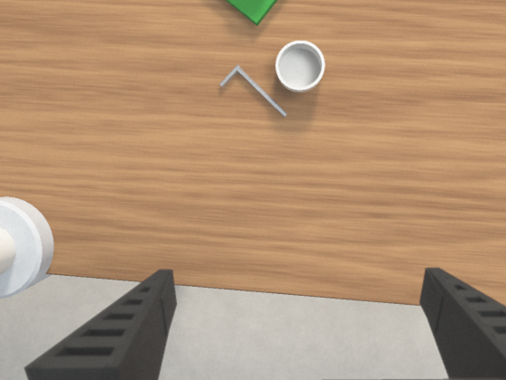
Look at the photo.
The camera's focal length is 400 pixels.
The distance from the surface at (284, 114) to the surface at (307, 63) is 5 cm.
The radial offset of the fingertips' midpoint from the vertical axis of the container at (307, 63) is 12 cm.
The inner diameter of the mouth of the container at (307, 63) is 4 cm.
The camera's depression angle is 81°.
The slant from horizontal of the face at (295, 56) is 0°.
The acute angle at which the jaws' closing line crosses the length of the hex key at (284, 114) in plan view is 45°.
